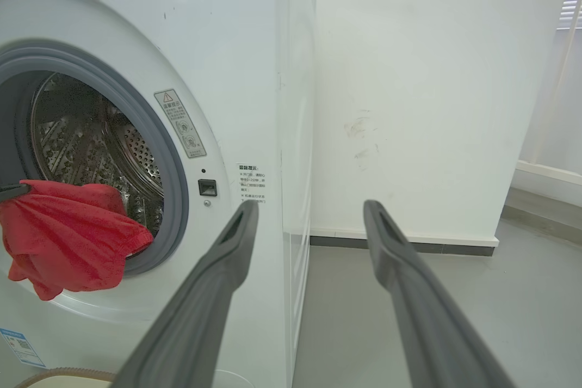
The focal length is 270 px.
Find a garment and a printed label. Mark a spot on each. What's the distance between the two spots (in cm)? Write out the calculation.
Garment: pixel (72, 235), depth ≈ 30.6 cm
Printed label: pixel (167, 97), depth ≈ 30.5 cm
Difference across the image ≈ 19.7 cm
Depth difference = 30.6 - 30.5 = 0.1 cm
Straight-line distance = sqrt(difference across the image^2 + depth difference^2) = sqrt(19.7^2 + 0.1^2) = 19.7 cm
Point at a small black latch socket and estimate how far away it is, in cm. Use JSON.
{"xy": [208, 184], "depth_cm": 34.4}
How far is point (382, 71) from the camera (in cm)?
80.7
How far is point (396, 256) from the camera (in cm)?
8.5
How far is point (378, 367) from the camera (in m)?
0.62
